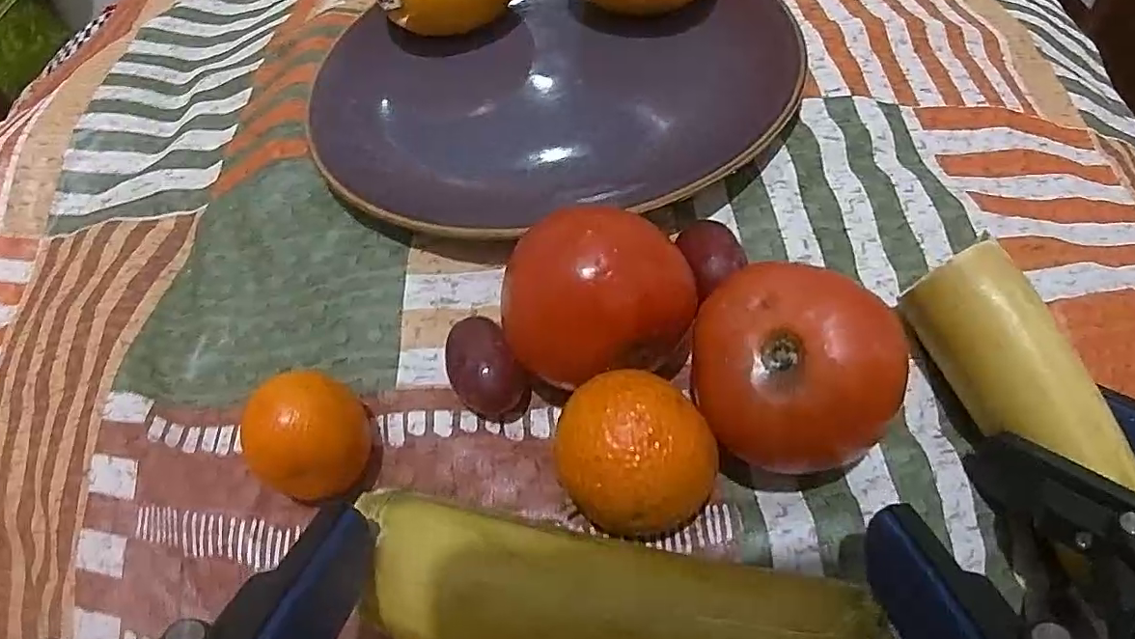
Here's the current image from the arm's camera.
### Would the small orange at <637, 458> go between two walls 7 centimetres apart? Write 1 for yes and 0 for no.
1

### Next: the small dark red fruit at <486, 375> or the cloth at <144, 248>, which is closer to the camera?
the small dark red fruit

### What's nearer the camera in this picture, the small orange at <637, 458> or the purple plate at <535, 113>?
the small orange

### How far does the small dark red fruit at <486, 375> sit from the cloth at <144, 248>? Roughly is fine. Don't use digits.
eighteen centimetres

